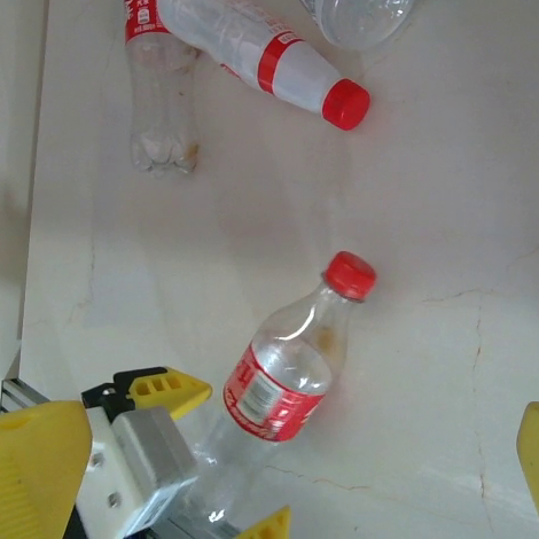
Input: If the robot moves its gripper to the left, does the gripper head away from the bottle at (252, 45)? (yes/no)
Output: no
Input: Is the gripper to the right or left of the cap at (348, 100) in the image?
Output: left
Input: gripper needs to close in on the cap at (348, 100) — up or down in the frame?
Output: up
